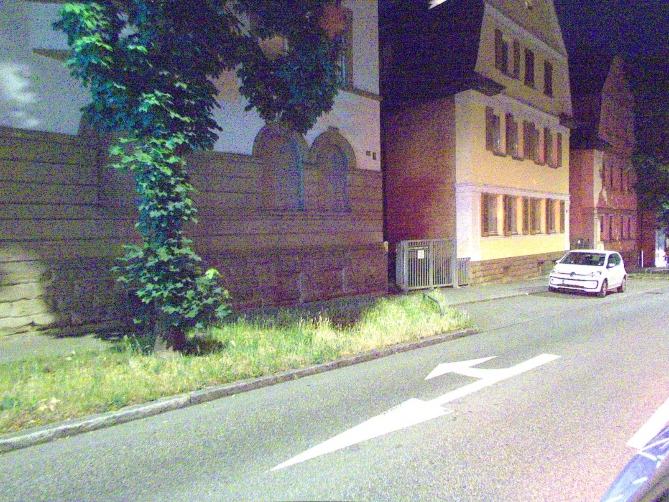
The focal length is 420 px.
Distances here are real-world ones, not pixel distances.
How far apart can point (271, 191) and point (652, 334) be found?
766 cm

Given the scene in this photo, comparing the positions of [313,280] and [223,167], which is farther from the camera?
[313,280]

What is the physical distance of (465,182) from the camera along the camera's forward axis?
14.9 m

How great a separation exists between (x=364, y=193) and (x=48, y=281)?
7.34 m

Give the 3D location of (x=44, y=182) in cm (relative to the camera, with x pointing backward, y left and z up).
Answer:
(-621, 447, 102)

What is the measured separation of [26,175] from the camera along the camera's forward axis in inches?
238

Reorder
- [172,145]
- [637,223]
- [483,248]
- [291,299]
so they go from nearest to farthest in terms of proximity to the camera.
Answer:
[172,145]
[291,299]
[483,248]
[637,223]

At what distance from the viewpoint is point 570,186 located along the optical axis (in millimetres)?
24548

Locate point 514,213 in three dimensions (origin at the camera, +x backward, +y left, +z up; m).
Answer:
(-16.70, -7.09, 1.43)

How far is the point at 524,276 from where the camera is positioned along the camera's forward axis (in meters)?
17.6

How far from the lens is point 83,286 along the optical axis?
6.54 metres

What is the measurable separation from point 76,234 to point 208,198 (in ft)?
7.79

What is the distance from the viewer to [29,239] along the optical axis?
6.11m

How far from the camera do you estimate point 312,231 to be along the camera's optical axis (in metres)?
9.90

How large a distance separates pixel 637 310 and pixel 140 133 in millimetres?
11536

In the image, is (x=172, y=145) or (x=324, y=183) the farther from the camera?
(x=324, y=183)

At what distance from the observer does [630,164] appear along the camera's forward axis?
91.8 ft

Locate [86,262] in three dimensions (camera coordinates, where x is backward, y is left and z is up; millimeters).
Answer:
(-6596, 4039, -171)

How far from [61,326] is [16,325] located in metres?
0.59

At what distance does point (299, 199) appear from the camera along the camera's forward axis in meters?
9.74

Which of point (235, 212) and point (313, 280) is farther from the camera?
point (313, 280)

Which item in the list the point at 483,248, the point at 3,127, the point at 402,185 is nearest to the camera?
the point at 3,127

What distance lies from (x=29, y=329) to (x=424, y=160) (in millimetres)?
13689
